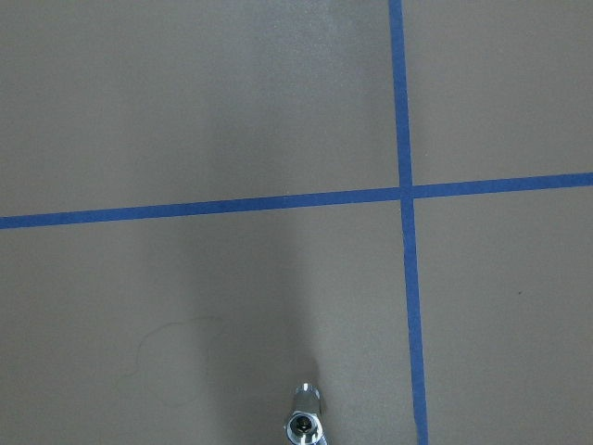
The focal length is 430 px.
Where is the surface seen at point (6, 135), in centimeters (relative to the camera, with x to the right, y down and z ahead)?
(-24.1, -7.1, 35.4)

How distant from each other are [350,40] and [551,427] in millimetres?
343

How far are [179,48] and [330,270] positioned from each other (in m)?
0.21

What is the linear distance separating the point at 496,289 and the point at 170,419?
0.934ft

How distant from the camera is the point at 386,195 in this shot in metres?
0.34

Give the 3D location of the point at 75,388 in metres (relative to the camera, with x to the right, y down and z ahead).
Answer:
(-0.186, 0.142, 0.359)

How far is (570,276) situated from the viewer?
32.9cm

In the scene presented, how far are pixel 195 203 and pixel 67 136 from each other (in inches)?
4.76

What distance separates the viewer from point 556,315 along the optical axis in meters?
0.33

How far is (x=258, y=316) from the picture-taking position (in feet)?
1.14

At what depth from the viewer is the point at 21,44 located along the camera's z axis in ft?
1.15

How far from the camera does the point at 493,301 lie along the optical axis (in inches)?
13.15

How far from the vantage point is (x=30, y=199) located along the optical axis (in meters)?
0.35

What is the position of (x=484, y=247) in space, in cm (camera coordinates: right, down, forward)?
(14.6, 2.1, 33.3)

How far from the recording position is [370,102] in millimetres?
335

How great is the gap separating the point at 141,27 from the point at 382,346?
32.1 centimetres

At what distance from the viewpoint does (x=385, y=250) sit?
338 millimetres

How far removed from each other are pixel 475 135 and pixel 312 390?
0.780 feet
